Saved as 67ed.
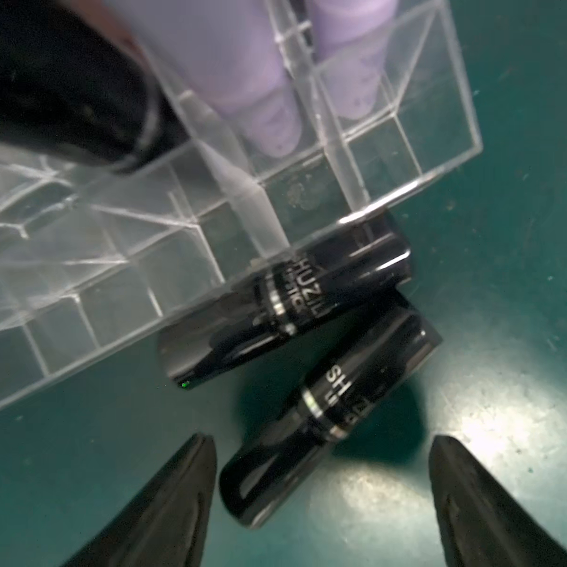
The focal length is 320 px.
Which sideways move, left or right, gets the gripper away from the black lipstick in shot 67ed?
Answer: Left
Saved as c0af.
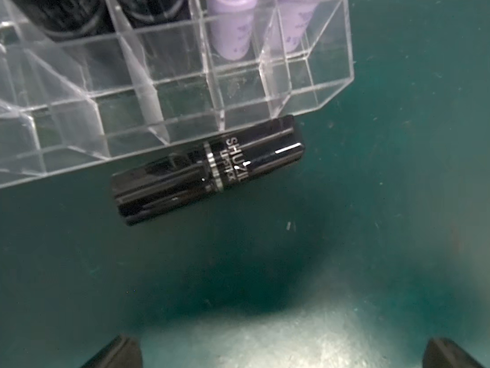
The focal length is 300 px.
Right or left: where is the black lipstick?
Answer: Left
